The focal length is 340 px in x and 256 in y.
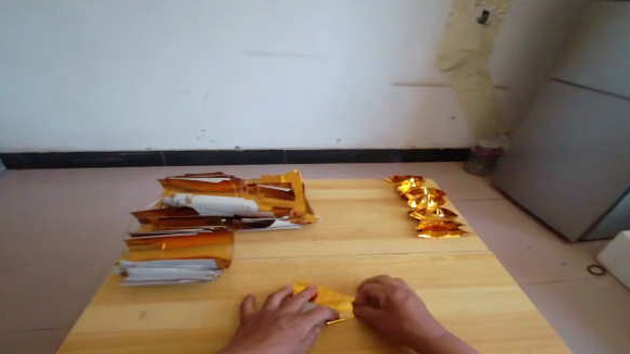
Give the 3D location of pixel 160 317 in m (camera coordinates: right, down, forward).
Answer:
(-0.191, 0.233, 0.435)

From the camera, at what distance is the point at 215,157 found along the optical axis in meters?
1.908

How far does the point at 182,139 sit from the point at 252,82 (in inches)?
20.31

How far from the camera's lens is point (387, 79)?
5.376 ft

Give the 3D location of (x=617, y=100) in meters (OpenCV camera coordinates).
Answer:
(1.057, -0.355, 1.134)

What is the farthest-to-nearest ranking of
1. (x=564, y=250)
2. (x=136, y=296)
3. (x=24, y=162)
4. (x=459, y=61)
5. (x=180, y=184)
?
(x=24, y=162), (x=459, y=61), (x=564, y=250), (x=180, y=184), (x=136, y=296)

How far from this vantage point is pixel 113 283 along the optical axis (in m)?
0.478

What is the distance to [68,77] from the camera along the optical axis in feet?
4.876

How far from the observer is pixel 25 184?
5.550ft

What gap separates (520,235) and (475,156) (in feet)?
2.178

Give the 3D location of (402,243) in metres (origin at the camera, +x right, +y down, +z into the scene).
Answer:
(0.152, 0.152, 0.578)

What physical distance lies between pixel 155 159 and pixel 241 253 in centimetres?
152.0

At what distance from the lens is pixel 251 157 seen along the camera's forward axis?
1955mm

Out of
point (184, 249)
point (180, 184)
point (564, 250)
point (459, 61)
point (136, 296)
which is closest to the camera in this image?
point (136, 296)

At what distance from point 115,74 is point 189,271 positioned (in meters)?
1.435

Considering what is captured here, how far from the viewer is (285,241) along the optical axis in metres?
0.590

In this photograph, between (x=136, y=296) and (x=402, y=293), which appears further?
(x=136, y=296)

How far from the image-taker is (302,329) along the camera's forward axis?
380mm

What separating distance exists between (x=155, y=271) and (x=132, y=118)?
4.631 ft

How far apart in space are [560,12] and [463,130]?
77.1 cm

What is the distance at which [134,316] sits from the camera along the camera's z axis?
17.33 inches

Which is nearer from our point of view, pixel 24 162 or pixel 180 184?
pixel 180 184

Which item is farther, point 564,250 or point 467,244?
point 564,250
